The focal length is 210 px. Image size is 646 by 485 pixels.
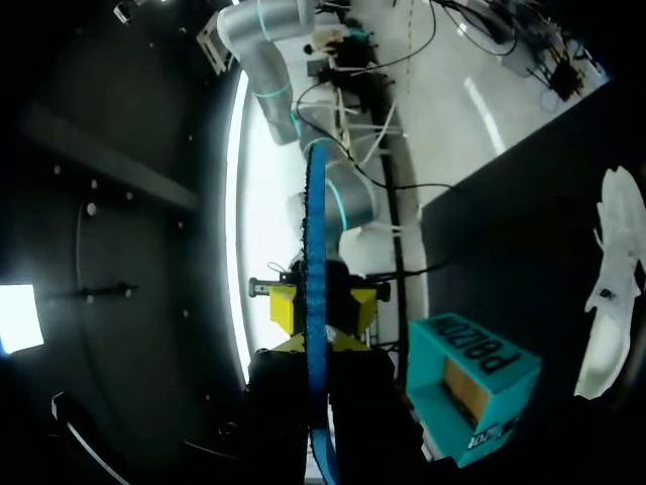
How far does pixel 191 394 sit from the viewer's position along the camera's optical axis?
212.3 cm

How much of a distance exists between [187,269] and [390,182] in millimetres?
3350

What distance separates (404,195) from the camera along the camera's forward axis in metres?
2.75

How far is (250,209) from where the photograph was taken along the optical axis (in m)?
3.08

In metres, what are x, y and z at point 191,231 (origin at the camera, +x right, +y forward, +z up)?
(-1.967, 2.717, 0.250)

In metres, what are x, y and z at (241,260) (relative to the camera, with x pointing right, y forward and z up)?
(-1.240, 3.046, -0.172)

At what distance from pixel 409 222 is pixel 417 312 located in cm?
121.9

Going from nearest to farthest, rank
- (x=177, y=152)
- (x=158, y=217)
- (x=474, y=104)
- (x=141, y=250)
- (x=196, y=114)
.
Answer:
(x=474, y=104) → (x=141, y=250) → (x=158, y=217) → (x=177, y=152) → (x=196, y=114)

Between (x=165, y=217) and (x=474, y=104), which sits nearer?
(x=474, y=104)

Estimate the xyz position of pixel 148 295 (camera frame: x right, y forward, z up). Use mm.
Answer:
(-2071, 1847, -553)

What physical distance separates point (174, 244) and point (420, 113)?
3.52 m

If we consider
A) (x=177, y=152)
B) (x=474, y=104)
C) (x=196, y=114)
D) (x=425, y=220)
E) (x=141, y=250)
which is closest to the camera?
(x=425, y=220)

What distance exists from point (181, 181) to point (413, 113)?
10.750ft

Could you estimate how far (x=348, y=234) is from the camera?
2998 mm

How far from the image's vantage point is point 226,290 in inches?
103.39

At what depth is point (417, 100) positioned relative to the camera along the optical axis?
1.83 m

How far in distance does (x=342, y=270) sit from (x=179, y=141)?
3.47 metres

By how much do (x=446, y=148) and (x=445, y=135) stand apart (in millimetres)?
121

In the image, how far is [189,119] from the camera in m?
2.48

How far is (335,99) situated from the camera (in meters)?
3.00

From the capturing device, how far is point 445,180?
1.74 metres

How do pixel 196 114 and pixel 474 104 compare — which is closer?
pixel 474 104
